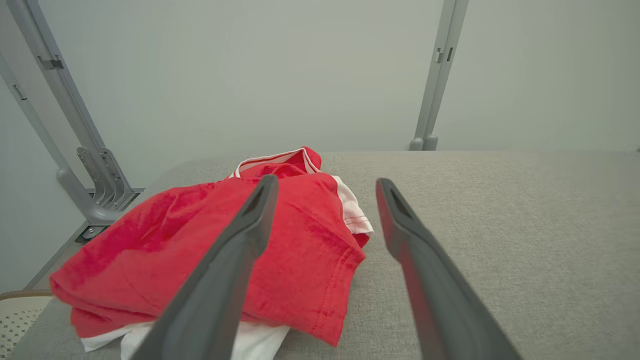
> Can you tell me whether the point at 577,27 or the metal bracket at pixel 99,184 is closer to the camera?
point at 577,27
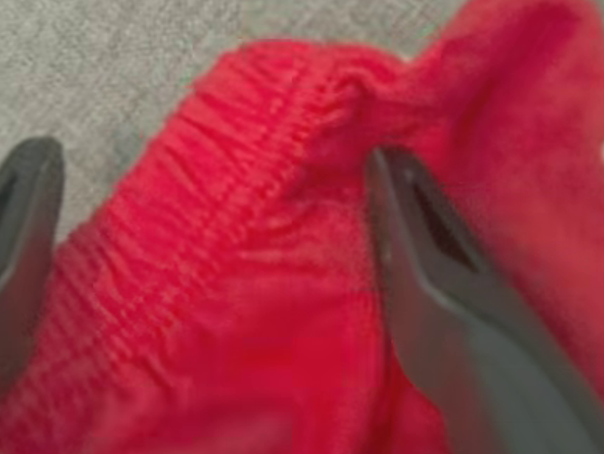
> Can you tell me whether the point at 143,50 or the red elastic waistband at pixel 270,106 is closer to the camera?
red elastic waistband at pixel 270,106
